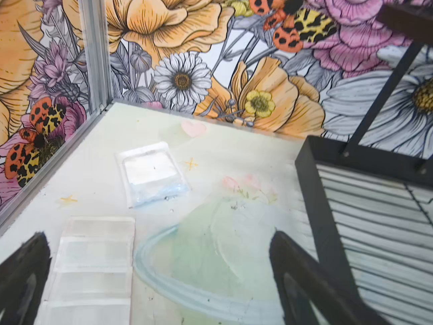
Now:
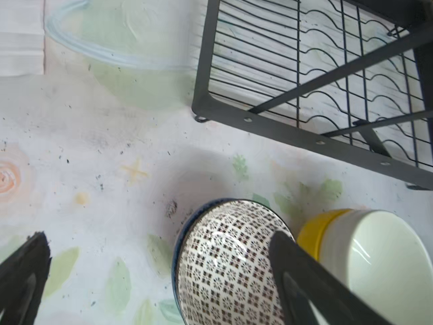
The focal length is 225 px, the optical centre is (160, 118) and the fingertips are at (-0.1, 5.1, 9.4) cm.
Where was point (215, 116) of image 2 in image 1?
out of view
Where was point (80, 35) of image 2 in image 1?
[170, 272]
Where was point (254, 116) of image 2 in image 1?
out of view
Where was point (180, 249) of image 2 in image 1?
out of view
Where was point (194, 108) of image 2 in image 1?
out of view
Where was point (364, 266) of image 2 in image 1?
out of view
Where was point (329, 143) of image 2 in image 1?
out of view
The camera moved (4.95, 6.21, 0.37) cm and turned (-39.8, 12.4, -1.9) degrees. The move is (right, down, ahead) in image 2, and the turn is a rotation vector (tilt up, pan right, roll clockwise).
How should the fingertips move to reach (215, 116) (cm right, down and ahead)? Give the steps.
Same point in image 1: out of view, so can't triangulate
Depth ≈ 28.0 cm
Right of the camera = (x - centre x) * depth / focal length = (215 - 160) * 28.0 / 225 = 6.8 cm
Down from the camera = (y - centre y) * depth / focal length = (116 - 118) * 28.0 / 225 = -0.2 cm
Offset = (right, down, depth) - fingertips = (6.8, -0.2, 28.0) - (-0.1, 5.1, 9.4) = (6.9, -5.3, 18.6) cm
Would the fingertips close on that exact spot? no
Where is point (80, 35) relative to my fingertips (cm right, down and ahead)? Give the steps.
Same point in image 1: (170, 272)
Lens distortion: small, but non-square pixels can throw off triangulation
Depth ≈ 29.0 cm
Right of the camera ≈ -10.3 cm
Down from the camera ≈ -9.9 cm
Offset = (right, down, depth) - fingertips = (-10.3, -9.9, 29.0) - (-0.1, 5.1, 9.4) = (-10.2, -15.0, 19.6) cm
Would the fingertips close on that exact spot? no
